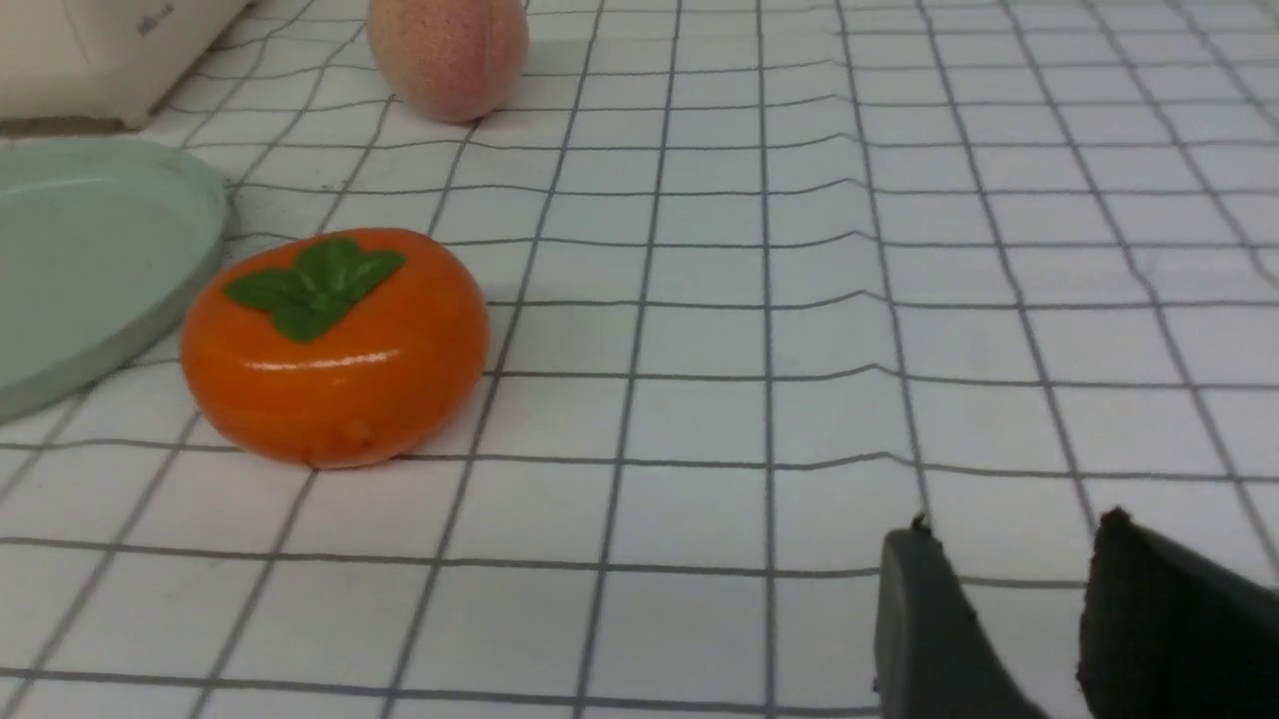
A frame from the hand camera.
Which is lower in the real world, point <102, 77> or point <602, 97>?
point <602, 97>
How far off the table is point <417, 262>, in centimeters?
5.6
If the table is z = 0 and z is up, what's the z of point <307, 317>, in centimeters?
5.6
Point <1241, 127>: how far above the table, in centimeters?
0.0
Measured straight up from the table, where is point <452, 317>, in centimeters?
4.7
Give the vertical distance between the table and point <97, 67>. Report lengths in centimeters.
4.2
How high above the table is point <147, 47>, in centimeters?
3.9
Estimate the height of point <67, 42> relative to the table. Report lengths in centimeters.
5.5
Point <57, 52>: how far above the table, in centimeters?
5.1
